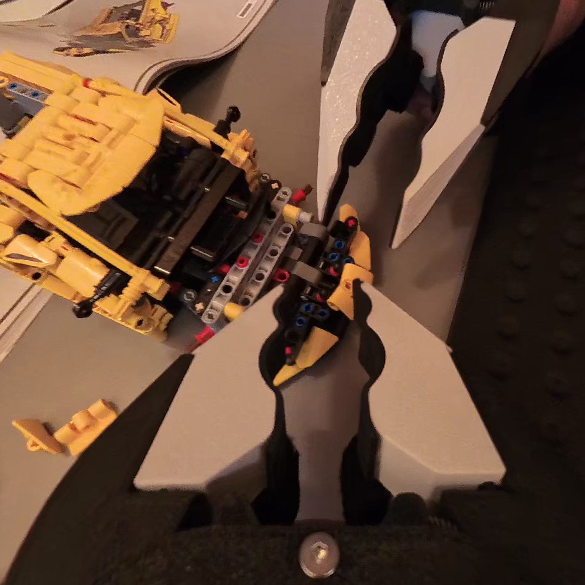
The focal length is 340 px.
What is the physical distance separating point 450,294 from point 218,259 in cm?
13.1

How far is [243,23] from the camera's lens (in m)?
0.349

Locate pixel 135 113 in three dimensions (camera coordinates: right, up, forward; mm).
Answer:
(-70, 80, 172)

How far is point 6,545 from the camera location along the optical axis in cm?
15.5

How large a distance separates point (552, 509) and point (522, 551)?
0.035 ft

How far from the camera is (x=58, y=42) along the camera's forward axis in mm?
288

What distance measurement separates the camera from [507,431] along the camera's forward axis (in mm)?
66

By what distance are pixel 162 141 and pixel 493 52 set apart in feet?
0.533

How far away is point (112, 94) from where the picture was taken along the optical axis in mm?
183

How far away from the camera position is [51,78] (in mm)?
219

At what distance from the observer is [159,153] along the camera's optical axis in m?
0.190

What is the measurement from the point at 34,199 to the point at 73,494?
137 millimetres

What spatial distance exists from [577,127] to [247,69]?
0.851 feet

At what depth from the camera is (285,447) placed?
159mm

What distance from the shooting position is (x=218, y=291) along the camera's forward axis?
0.572 feet

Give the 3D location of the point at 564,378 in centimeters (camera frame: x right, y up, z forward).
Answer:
(12.3, -3.9, 13.9)

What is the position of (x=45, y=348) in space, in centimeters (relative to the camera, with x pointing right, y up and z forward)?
(-13.3, -3.3, 20.2)

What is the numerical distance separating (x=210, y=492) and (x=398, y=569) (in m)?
0.035
